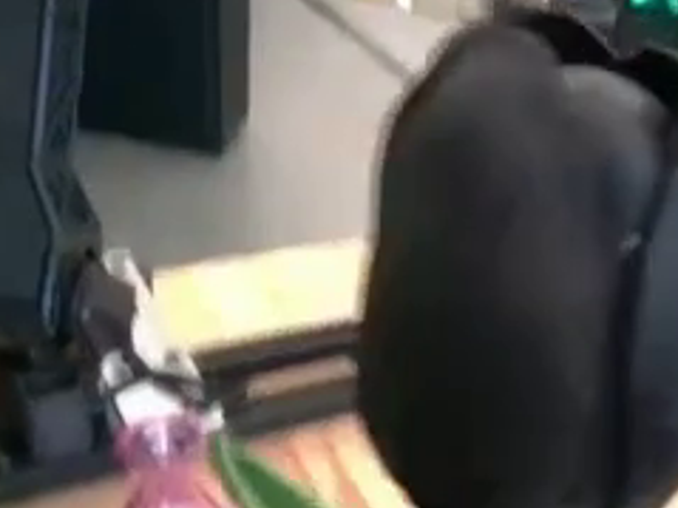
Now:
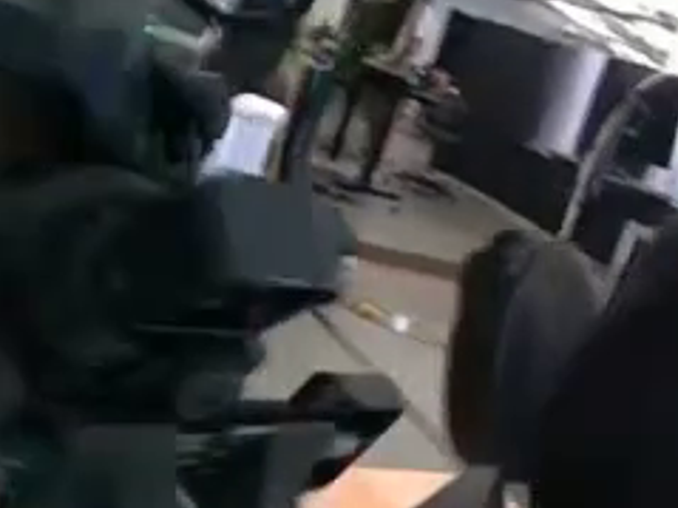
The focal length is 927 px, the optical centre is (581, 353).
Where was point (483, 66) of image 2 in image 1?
out of view
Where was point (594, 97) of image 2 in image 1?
out of view
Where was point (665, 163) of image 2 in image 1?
out of view
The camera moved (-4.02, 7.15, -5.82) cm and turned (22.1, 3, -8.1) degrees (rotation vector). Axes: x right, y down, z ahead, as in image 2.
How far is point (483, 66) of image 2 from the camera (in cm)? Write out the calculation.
In image 1: out of view, so can't triangulate
Estimated depth ~ 503.8 cm
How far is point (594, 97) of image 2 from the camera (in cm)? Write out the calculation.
In image 1: out of view, so can't triangulate
Estimated depth ~ 483.3 cm
